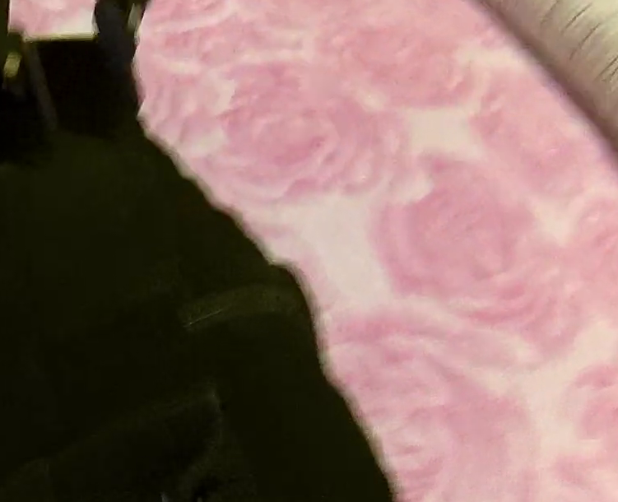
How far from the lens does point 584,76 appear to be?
1.483 ft

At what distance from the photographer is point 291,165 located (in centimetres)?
33.7

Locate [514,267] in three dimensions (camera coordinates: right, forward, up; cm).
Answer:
(11.6, 33.5, -0.5)

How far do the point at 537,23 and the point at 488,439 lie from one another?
0.369 metres

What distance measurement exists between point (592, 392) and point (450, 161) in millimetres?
159

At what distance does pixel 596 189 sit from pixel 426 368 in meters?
0.222

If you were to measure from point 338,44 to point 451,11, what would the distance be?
0.493 feet

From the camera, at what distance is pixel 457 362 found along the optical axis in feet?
0.939

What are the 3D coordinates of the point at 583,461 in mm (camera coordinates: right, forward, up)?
(140, 273, -95)

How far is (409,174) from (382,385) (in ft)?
0.456

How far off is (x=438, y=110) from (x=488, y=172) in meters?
0.056

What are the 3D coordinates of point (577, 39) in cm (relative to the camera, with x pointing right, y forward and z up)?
(22.3, 45.1, 17.8)

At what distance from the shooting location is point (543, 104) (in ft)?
1.493

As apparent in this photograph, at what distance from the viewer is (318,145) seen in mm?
353

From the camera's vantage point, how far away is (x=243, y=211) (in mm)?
307

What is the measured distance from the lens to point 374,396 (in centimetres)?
26.4

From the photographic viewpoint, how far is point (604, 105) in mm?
443

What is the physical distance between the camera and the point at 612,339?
0.326m
